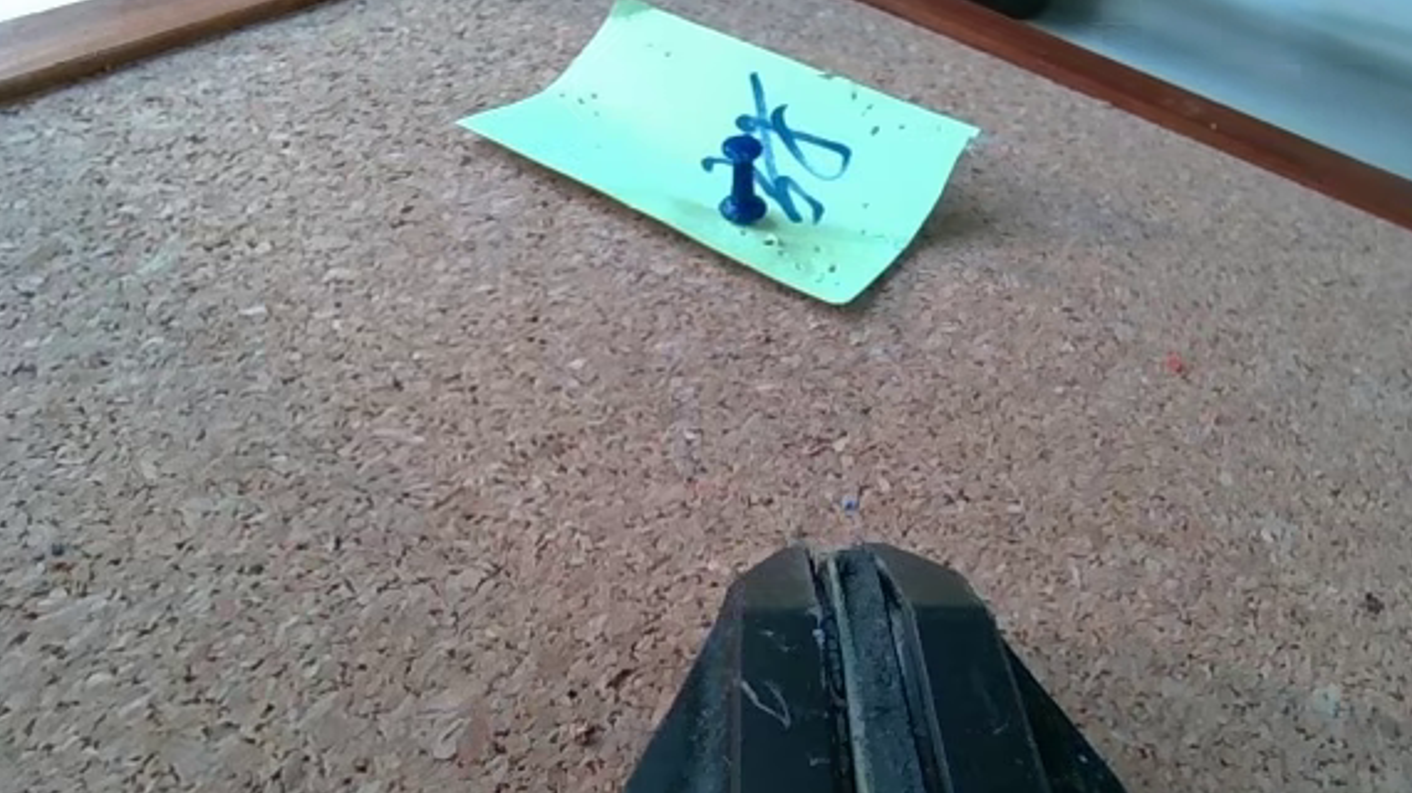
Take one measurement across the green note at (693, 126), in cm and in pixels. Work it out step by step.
Actual span: about 7.4 cm
Endpoints: (564, 71), (920, 223)
Apparent span = sqrt((920 - 564)^2 + (223 - 71)^2) = 387 px
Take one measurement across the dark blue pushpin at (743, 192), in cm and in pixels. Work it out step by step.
Actual span: about 1.5 cm
Endpoints: (743, 135), (743, 224)
Apparent span = 224 - 135 = 89 px
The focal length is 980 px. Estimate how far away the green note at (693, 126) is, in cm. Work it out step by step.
Distance = focal length * actual span / apparent span = 980 * 7.4 / 387 = 18.7 cm
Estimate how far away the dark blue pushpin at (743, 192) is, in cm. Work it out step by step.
Distance = focal length * actual span / apparent span = 980 * 1.5 / 89 = 16.5 cm
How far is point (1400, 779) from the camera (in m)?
0.112
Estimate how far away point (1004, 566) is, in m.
0.122
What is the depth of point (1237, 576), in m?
0.128
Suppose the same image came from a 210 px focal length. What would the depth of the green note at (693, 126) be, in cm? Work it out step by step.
Distance = focal length * actual span / apparent span = 210 * 7.4 / 387 = 4.0 cm
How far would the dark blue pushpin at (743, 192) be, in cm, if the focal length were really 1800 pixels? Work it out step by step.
Distance = focal length * actual span / apparent span = 1800 * 1.5 / 89 = 30.3 cm
